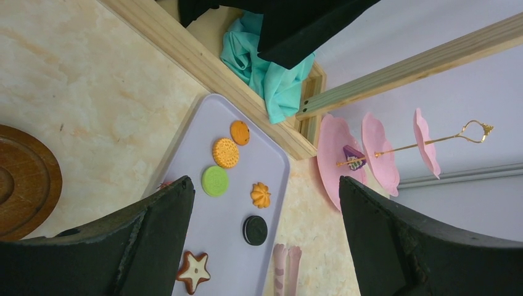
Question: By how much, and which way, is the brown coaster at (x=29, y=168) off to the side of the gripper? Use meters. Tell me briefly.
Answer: Just about 0.217 m to the left.

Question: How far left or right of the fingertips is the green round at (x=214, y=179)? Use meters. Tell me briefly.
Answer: 0.075 m to the left to line up with the green round at (x=214, y=179).

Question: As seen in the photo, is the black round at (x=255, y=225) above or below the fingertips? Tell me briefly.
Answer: The black round at (x=255, y=225) appears below the fingertips in the photo.

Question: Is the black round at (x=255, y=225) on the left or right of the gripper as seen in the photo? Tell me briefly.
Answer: Confirmed: left.

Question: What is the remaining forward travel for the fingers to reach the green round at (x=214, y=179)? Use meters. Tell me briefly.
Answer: Approximately 0.136 m.

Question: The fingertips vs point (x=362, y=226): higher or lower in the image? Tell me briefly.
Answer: The fingertips are higher in the image.

